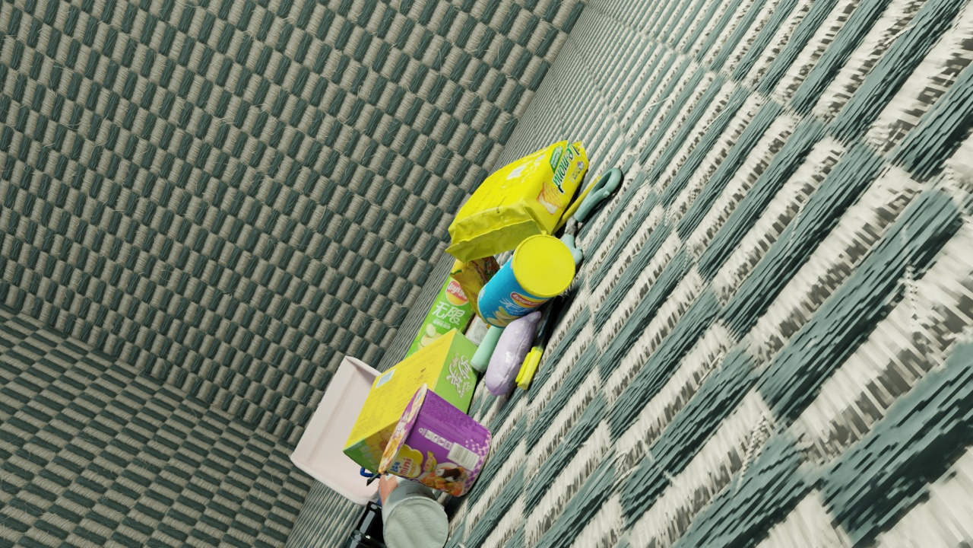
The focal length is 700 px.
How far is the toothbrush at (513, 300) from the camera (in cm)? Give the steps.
Edges: (471, 364), (574, 261)
Real span across the line of sight ≈ 20.7 cm
Span in pixels = sqrt((574 - 471)^2 + (364 - 261)^2) = 146 px
Distance from the camera = focal length * real span / span in pixels = 700 * 20.7 / 146 = 99.2 cm
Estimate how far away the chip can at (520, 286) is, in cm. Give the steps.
Edges: (486, 323), (565, 244)
Real span across the line of sight ≈ 13.8 cm
Span in pixels = sqrt((565 - 486)^2 + (323 - 244)^2) = 112 px
Distance from the camera = focal length * real span / span in pixels = 700 * 13.8 / 112 = 86.2 cm
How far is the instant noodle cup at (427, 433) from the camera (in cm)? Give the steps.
Edges: (424, 384), (380, 474)
Real span across the line of sight ≈ 11.5 cm
Span in pixels = sqrt((424 - 380)^2 + (474 - 384)^2) = 100 px
Distance from the camera = focal length * real span / span in pixels = 700 * 11.5 / 100 = 80.5 cm
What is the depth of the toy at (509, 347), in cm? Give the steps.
Edges: (532, 312), (495, 395)
Real span across the line of sight ≈ 10.9 cm
Span in pixels = sqrt((532 - 495)^2 + (395 - 312)^2) = 91 px
Distance from the camera = focal length * real span / span in pixels = 700 * 10.9 / 91 = 83.8 cm
